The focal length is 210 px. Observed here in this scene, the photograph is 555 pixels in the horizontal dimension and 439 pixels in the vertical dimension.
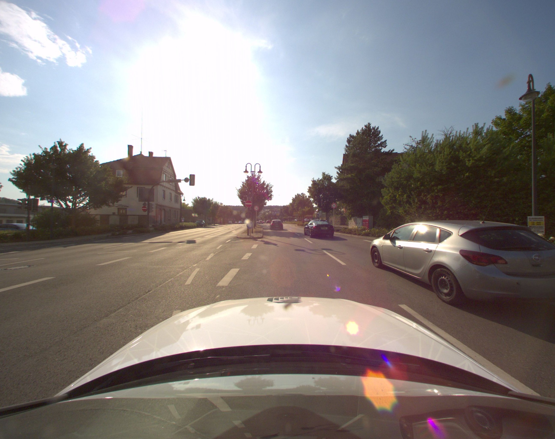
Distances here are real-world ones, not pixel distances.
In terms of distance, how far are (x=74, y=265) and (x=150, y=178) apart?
28172 mm

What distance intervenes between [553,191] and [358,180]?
61.0ft

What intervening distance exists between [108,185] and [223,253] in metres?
20.6

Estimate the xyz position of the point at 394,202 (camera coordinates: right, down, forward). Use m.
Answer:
(9.46, -1.33, 17.35)

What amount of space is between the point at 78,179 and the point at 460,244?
27022 millimetres

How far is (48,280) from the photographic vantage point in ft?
17.5

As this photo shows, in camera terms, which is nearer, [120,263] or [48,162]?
[120,263]

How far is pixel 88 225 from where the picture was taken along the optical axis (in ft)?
74.3

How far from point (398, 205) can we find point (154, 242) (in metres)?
18.6

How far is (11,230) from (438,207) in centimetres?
3464

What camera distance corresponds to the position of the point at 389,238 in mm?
5307

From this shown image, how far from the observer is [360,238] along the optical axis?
14.9 m

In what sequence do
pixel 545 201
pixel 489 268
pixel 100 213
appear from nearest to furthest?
pixel 489 268
pixel 545 201
pixel 100 213

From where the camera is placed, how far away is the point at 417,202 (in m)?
15.3

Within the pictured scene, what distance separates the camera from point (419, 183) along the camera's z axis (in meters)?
14.3

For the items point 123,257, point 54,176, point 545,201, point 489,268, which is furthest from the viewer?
point 54,176

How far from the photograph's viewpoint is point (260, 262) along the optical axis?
281 inches

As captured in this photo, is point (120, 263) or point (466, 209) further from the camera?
point (466, 209)

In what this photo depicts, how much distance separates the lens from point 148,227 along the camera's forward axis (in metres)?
28.4

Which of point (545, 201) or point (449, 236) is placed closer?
point (449, 236)

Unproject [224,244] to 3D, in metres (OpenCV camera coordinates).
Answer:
(-3.43, 1.56, 12.55)

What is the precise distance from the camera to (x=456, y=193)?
1281 centimetres

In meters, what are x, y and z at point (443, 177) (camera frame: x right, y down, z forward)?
(9.88, -2.45, 12.65)
